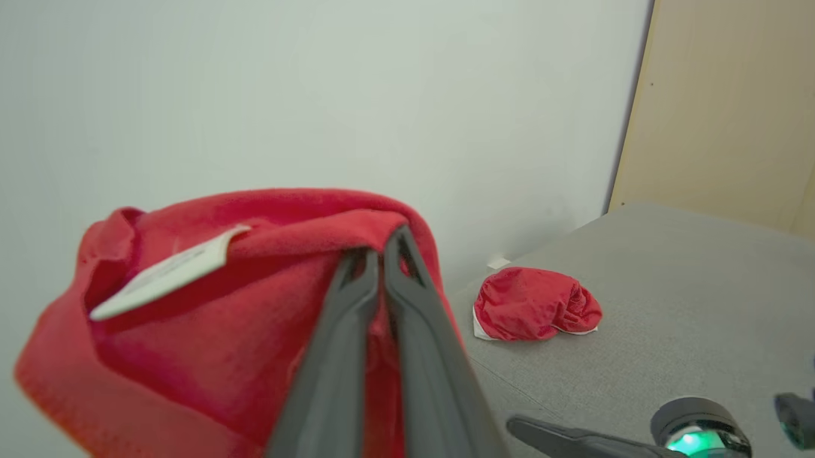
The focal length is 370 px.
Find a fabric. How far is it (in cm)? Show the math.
Pixel: (532, 302)
Edges: (474, 304), (598, 304)
Size in pixels = 598 - 474 = 124 px
Actual size ≈ 17.6 cm
Distance from the camera = focal length × actual size / size in pixels = 370 × 17.6 / 124 = 52.5 cm
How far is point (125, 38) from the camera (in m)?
0.44
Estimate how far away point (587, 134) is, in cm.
133.8
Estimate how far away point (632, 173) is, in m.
1.34
